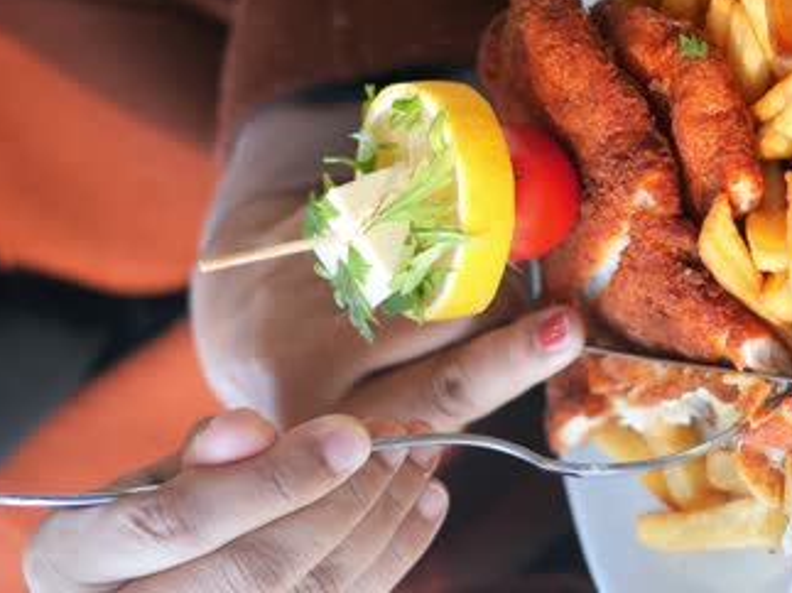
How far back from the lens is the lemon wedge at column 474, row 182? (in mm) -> Approximately 408 mm
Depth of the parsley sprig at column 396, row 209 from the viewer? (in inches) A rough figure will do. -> Approximately 16 in
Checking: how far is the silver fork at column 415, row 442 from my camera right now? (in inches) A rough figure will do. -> Approximately 17 in
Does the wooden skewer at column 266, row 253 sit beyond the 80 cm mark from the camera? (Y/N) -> N
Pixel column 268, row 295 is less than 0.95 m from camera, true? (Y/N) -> Y
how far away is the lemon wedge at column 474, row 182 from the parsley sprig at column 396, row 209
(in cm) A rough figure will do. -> Approximately 2 cm
